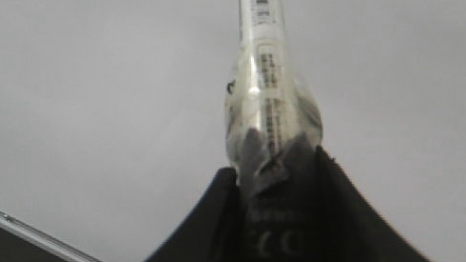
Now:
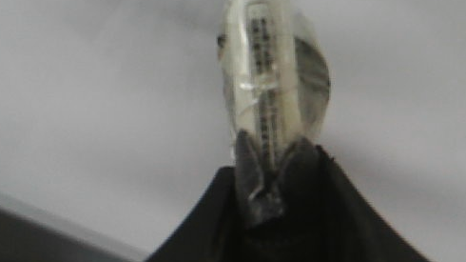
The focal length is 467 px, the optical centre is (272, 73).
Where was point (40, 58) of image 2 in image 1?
[168, 114]
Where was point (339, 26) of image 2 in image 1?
[365, 79]
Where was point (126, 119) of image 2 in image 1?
[219, 158]
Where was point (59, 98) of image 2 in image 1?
[174, 145]
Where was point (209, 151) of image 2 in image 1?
hidden
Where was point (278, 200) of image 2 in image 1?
on the gripper
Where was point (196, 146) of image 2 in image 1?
hidden
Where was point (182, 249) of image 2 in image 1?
on the gripper
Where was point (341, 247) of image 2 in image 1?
on the gripper
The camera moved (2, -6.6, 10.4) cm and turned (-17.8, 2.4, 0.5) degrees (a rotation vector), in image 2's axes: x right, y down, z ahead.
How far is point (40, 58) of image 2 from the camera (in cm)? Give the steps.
Same point in image 1: (168, 114)
Lens distortion: small
With the camera's turn undone = (168, 114) rotated by (17.8, -2.4, -0.5) degrees = (144, -32)
Shift in x = 144 - 40 = 104 px
Pixels from centre = 144 - 272 = -128 px
Depth = (focal length × move right - pixels from centre × move ahead) / shift = (467 × 2 - (-128) × 10.4) / 104 = (934 - (-1331.2)) / 104 = 2265.2 / 104 = 21.8 cm
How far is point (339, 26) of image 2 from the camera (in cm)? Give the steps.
Same point in image 1: (365, 79)
Lens distortion: small
With the camera's turn undone = (365, 79) rotated by (17.8, -2.4, -0.5) degrees = (348, -71)
Shift in y = -71 - 26 = -97 px
Pixels from centre = -71 - 73 = -144 px
Depth = (focal length × move down - pixels from centre × move ahead) / shift = (467 × (-6.6) - (-144) × 10.4) / (-97) = (-3082.2 - (-1497.6)) / (-97) = -1584.6 / (-97) = 16.3 cm
